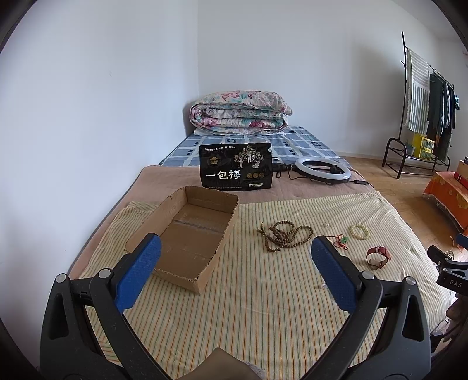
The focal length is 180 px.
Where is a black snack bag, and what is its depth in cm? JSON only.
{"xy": [228, 167], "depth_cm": 58.3}
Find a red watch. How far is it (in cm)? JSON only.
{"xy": [373, 263], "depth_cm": 29.5}
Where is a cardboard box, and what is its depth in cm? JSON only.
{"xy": [194, 222], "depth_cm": 44.8}
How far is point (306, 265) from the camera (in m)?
0.33
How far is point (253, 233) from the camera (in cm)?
42.3
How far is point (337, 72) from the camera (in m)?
1.39
